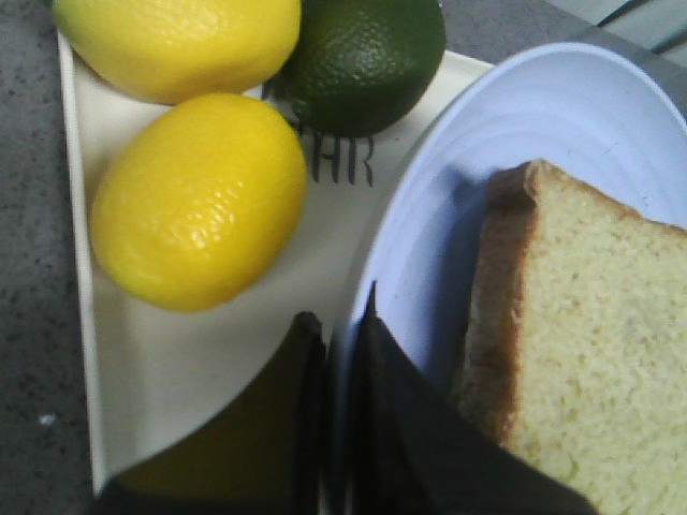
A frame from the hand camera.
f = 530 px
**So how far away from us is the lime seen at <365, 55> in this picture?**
Somewhere near 20.1 cm.

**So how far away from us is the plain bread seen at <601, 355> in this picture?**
Somewhere near 14.7 cm.

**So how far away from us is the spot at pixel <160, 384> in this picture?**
Somewhere near 17.1 cm.

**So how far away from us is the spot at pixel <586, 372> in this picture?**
Somewhere near 14.3 cm.

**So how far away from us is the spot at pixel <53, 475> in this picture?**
Somewhere near 14.8 cm.

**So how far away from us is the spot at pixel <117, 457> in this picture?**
Somewhere near 15.4 cm.

